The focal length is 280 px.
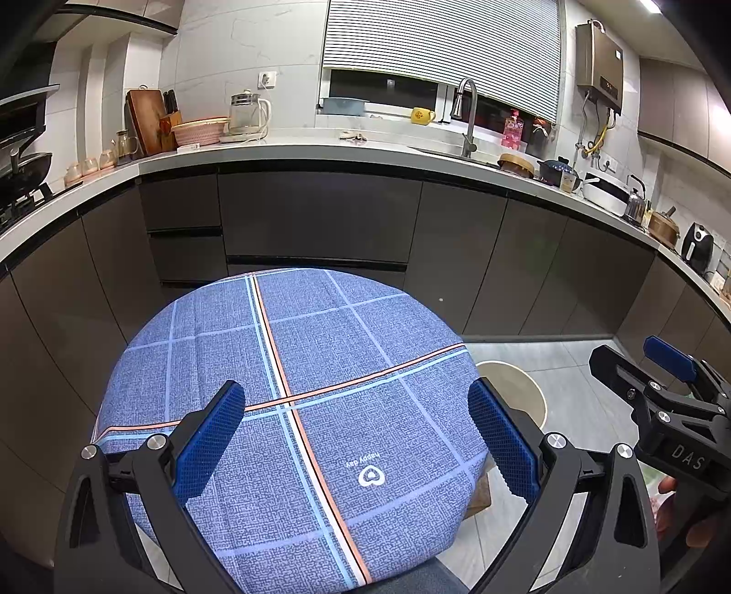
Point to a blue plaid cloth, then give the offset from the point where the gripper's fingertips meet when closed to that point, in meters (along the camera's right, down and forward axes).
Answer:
(293, 393), offset (-0.082, 0.074, 0.205)

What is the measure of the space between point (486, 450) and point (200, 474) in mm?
323

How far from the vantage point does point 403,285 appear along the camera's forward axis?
3.501ft

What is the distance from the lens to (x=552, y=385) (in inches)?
42.29

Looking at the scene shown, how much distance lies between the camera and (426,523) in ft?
0.69

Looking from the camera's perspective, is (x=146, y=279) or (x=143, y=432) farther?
(x=146, y=279)

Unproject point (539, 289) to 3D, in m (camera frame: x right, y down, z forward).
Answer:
(0.838, -0.085, 1.100)

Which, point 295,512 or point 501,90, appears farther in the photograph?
point 501,90

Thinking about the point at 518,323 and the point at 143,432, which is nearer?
the point at 143,432

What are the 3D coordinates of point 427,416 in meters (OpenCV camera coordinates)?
(0.085, 0.134, 0.322)

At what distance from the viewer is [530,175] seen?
1038mm

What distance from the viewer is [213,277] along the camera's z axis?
1.00 meters

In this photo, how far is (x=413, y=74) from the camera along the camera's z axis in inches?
41.17

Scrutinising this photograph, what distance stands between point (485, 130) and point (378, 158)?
103.2 centimetres

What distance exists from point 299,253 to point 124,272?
66.6 centimetres

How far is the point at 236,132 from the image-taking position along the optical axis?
1000 millimetres

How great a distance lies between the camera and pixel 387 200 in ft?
2.82

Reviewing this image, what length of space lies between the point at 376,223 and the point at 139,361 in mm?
792
